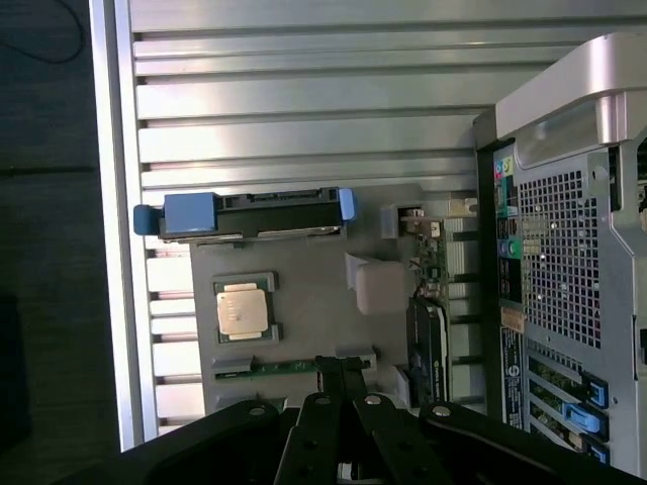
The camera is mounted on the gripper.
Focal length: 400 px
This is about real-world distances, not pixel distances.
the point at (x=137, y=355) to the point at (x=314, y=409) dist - 332mm
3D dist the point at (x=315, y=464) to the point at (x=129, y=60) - 401mm
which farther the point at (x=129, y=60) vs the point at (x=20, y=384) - The point at (x=20, y=384)
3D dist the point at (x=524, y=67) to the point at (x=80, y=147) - 1255mm
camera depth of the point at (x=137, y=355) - 377mm
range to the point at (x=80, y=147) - 1205mm
